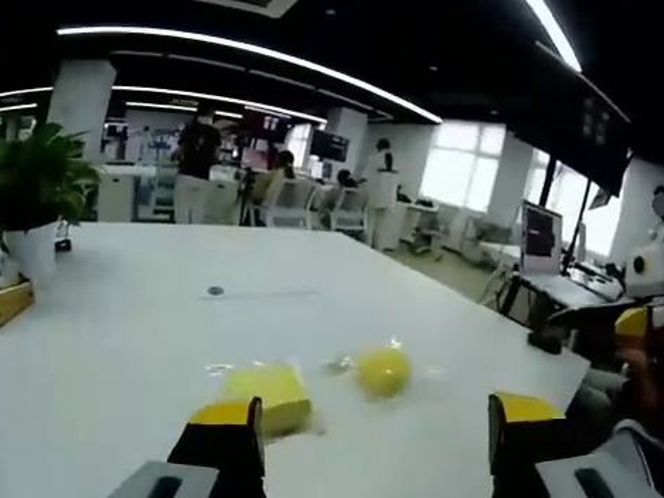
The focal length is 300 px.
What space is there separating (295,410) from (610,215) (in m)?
4.743

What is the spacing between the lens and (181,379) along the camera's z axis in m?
0.335

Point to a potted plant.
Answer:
(27, 197)

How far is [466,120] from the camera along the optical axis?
5039 mm

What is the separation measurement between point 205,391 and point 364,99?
646.4cm

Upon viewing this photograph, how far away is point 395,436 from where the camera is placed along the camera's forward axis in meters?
0.309

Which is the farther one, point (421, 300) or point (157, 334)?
point (421, 300)

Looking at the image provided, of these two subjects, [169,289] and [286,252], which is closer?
[169,289]

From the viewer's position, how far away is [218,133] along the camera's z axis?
2.619m

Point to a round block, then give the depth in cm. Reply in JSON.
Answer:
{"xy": [382, 369], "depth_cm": 39.1}

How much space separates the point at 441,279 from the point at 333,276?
3.142m

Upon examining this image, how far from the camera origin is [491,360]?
50.5 centimetres

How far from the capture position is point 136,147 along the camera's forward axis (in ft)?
14.240

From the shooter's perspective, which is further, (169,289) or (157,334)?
(169,289)

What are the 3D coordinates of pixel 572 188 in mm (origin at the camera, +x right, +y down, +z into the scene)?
(3646, -993, 3452)

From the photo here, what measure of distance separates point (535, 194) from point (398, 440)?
196.03 inches

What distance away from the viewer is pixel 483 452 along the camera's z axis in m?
0.278

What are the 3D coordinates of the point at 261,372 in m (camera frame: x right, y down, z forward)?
(-0.090, 0.149, 0.338)

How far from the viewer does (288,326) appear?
0.533 metres

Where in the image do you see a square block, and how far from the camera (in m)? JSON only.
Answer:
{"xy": [268, 396], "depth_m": 0.298}
